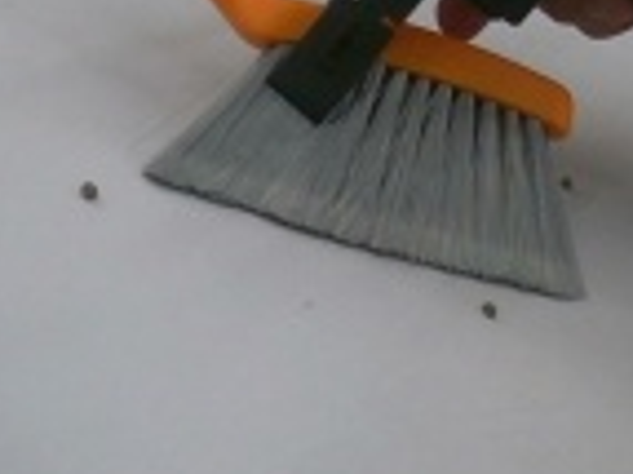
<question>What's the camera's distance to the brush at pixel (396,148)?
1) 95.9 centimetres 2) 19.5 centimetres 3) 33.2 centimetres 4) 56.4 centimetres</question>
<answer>3)</answer>
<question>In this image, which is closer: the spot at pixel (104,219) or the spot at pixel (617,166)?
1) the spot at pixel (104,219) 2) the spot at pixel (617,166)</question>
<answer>1)</answer>
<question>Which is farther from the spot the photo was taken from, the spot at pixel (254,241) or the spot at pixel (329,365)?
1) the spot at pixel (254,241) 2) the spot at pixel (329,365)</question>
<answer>1)</answer>
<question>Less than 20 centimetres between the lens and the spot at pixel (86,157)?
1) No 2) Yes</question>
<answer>1)</answer>
